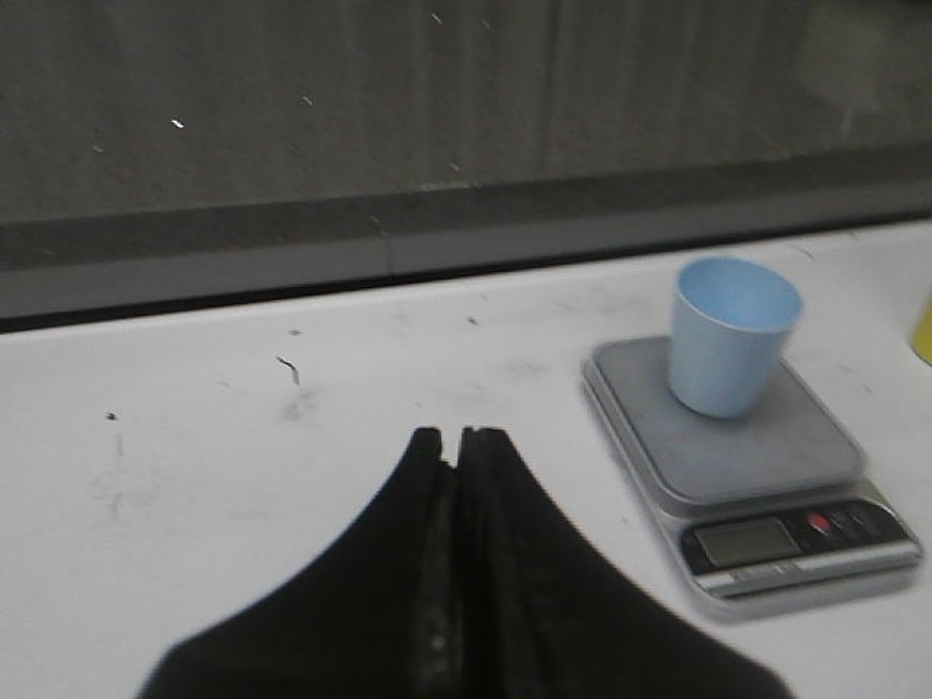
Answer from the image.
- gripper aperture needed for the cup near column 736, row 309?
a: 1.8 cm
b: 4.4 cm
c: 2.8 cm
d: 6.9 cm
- d: 6.9 cm
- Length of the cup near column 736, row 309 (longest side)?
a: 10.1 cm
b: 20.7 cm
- a: 10.1 cm
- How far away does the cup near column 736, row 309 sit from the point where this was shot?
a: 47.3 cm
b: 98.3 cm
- a: 47.3 cm
